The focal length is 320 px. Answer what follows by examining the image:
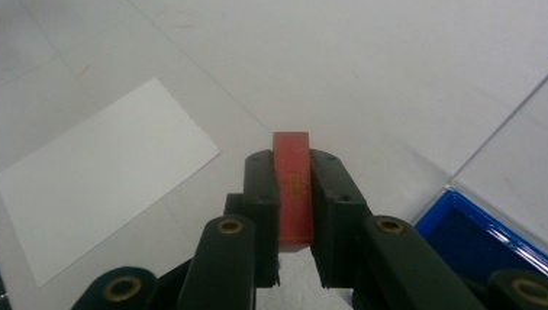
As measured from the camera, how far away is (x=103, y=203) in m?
0.216

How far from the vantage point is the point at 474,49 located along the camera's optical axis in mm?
266

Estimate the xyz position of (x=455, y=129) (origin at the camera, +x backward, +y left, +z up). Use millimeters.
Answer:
(-227, -129, 18)

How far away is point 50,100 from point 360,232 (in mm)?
303

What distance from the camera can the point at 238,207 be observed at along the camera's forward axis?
0.271 feet

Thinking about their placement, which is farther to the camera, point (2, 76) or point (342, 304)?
point (2, 76)

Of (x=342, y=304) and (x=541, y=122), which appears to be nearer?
(x=342, y=304)

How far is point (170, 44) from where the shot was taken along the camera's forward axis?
0.977ft

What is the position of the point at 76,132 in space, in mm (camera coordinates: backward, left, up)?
(-251, 162, 18)

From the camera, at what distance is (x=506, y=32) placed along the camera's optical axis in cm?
27.4

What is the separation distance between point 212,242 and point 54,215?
20.7 centimetres

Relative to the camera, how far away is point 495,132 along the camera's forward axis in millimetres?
224

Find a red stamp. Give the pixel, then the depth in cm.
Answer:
(292, 184), 9.3 cm

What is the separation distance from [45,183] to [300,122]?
197mm

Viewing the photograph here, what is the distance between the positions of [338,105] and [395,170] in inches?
2.60

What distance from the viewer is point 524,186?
0.666 feet

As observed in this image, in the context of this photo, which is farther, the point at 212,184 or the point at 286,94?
the point at 286,94

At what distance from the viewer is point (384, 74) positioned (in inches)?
10.18
